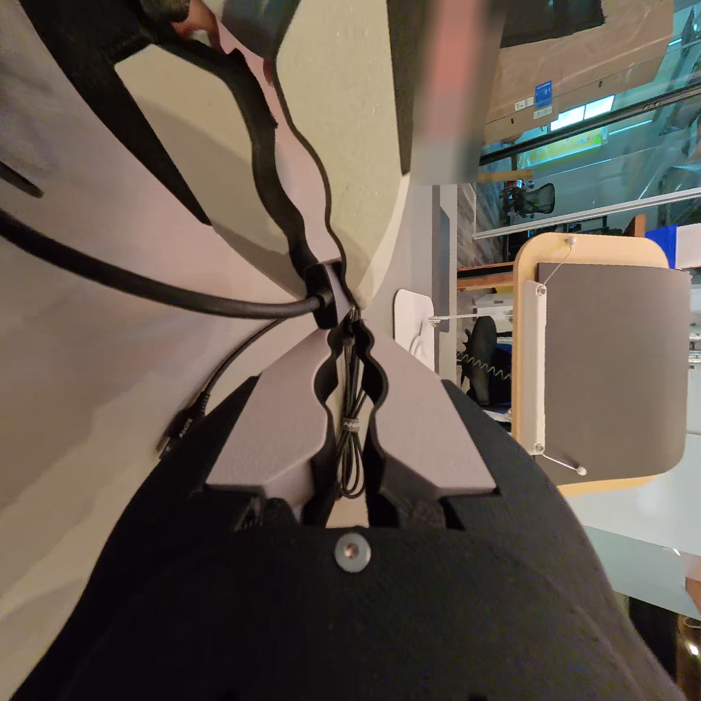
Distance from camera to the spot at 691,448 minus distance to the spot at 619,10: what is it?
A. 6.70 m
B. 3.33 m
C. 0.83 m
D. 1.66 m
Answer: C
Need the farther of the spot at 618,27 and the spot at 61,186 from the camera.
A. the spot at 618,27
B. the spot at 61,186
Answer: A
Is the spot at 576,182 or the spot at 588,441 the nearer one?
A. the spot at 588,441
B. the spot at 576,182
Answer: A
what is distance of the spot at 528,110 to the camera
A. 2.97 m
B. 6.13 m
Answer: A
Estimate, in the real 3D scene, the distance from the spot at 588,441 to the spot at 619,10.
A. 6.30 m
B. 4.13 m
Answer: B
